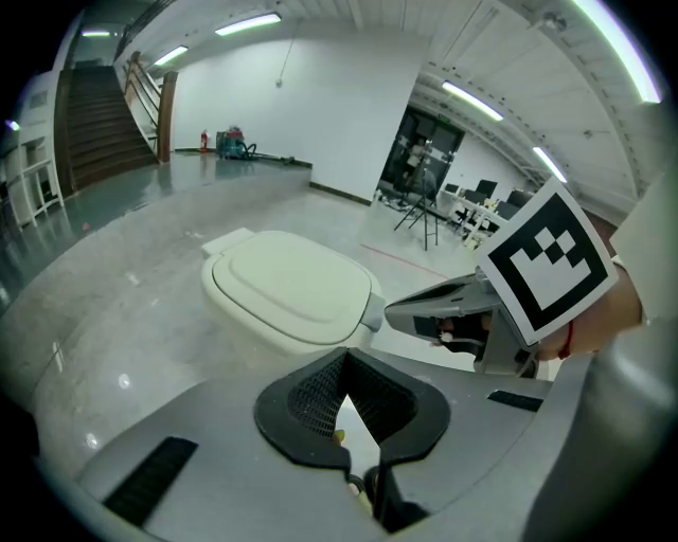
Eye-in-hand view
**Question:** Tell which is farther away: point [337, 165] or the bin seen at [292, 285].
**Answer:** Point [337, 165] is further.

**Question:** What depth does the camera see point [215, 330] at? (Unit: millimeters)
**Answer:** Around 450 millimeters.

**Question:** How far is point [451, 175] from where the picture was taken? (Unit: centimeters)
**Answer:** That's 341.1 centimeters.

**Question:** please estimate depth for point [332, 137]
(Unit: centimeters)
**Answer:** Roughly 185.5 centimeters.

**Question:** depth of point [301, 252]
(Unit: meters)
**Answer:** About 0.266 meters.

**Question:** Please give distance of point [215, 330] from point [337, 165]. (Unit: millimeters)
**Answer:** Close to 2405 millimeters.

